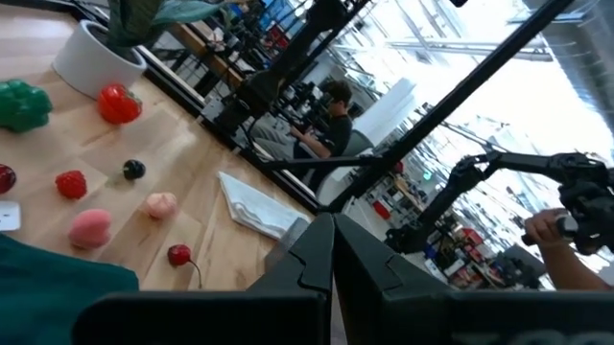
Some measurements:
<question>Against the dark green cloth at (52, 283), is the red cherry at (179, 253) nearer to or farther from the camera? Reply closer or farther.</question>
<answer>Farther.</answer>
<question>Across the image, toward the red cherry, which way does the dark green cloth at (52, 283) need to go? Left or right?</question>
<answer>Right.</answer>
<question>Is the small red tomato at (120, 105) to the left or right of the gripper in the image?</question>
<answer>Left.</answer>
